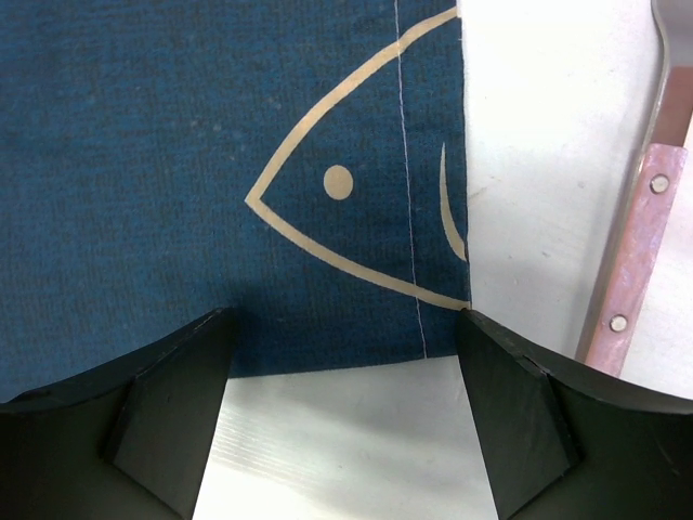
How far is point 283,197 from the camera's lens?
145mm

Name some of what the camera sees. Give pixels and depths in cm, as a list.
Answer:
- pinkish riveted handle (638, 255): 14.1 cm

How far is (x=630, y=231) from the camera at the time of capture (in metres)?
0.14

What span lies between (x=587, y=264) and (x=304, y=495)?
0.443 feet

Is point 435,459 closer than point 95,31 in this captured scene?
No

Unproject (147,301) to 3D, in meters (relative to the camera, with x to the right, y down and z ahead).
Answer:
(-0.069, 0.015, 0.151)

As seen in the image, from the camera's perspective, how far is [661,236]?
14.1cm

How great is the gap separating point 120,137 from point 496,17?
0.425ft

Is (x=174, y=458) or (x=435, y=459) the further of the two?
(x=435, y=459)

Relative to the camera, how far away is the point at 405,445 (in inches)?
6.27

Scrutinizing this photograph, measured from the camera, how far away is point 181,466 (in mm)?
103

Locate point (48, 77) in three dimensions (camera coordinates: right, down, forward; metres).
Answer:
(-0.099, -0.061, 0.141)

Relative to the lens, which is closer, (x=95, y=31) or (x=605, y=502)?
(x=605, y=502)

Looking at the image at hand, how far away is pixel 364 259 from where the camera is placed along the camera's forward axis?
0.15 metres

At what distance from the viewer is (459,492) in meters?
0.16

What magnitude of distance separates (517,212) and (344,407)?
3.65 inches

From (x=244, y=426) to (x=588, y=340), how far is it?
128mm

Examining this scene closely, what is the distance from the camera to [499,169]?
0.465 feet
